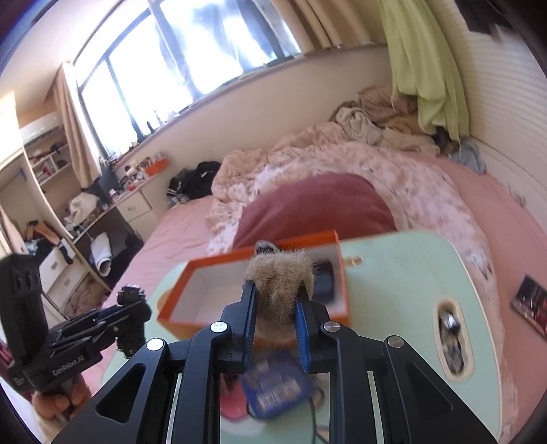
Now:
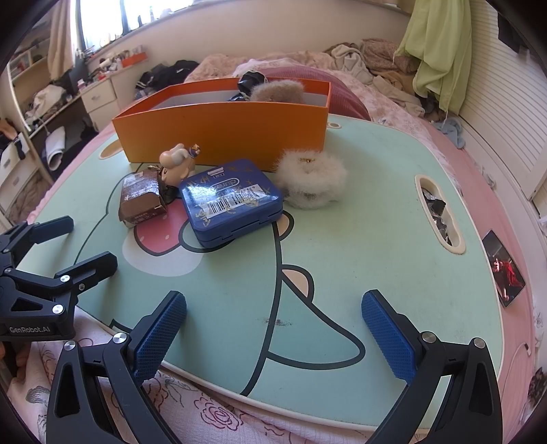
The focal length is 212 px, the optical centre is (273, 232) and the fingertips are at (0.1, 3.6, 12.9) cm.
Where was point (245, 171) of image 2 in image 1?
[284, 365]
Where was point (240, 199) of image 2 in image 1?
[284, 395]
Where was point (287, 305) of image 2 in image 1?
out of view
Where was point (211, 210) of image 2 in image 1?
[266, 404]
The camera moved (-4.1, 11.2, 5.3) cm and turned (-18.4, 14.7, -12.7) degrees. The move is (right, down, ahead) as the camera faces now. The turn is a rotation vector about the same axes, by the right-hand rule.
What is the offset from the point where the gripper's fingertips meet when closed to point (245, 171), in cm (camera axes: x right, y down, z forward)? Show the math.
Same point in image 1: (284, 365)
Lens distortion: too large to triangulate
Depth by eye ≈ 15.6 cm
Right of the camera ≈ -2.1 cm
Down from the camera ≈ -4.7 cm
From the fingertips = (right, down, depth) − fingertips = (-2.1, -4.7, 15.6) − (0.1, 3.6, 12.9) = (-2.2, -8.3, 2.7) cm
Would the fingertips close on that exact spot? no
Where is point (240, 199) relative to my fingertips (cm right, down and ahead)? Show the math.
Same point in image 1: (284, 395)
Lens distortion: too large to triangulate
Depth by eye ≈ 13.6 cm
Right of the camera = (x − centre x) × depth ÷ focal length = (240 − 273) × 13.6 ÷ 212 = -2.1 cm
Down from the camera = (y − centre y) × depth ÷ focal length = (199 − 232) × 13.6 ÷ 212 = -2.1 cm
From the fingertips = (right, down, depth) − fingertips = (-2.1, -2.1, 13.6) − (0.1, 3.6, 12.9) = (-2.2, -5.7, 0.7) cm
Would the fingertips close on that exact spot? no
